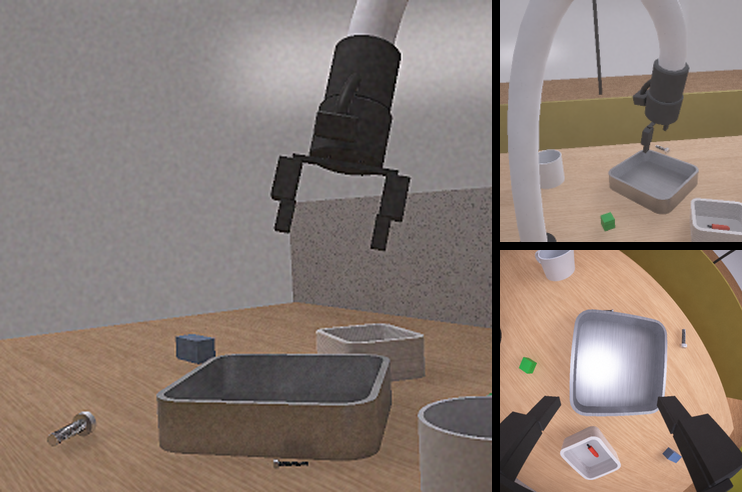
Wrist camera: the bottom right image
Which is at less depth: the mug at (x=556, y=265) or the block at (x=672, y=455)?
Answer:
mug
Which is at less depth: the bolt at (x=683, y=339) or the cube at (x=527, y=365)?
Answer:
cube
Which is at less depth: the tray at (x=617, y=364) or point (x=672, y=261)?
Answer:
tray at (x=617, y=364)
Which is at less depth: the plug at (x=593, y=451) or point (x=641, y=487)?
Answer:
plug at (x=593, y=451)
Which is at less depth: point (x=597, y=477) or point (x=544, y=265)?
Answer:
point (x=544, y=265)
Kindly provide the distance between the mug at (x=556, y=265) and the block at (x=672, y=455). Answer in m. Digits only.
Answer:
0.610
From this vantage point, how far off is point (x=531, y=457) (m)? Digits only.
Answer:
0.225
